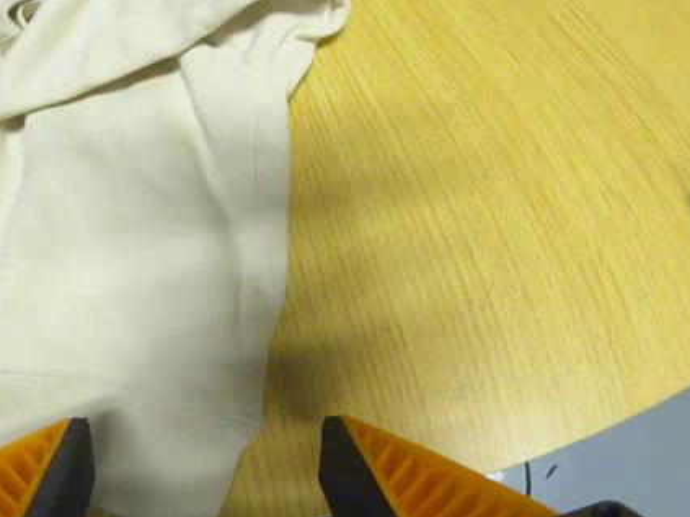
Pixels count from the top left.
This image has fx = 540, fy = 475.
- What's the distance between pixel <61, 139> and the bench located at <539, 144>?
A: 10.2 centimeters
B: 22.1 centimeters
C: 15.0 centimeters
- B
- From the camera, how far is the bench located at <539, 144>?
A: 37.6 centimeters
B: 21.8 centimeters
- B
- depth check: pixel <131, 455> vs pixel <61, 139>, which is farther
A: pixel <61, 139>
B: pixel <131, 455>
- A
- So how far is pixel <131, 455> from pixel <421, 64>?
A: 10.7 centimeters
B: 48.5 centimeters
C: 22.8 centimeters
D: 103.1 centimeters
- C
- Measure how far pixel <300, 426> and pixel <594, 165> are from each other.
A: 37.4 centimeters
B: 81.7 centimeters
C: 17.1 centimeters
D: 7.8 centimeters
- C
